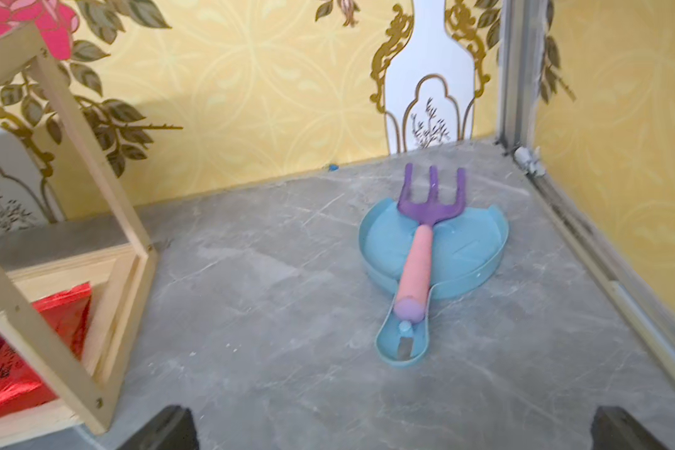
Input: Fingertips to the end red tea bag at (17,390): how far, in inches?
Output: 13.8
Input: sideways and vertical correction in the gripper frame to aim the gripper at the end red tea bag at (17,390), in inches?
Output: left: 10.6, down: 6.8
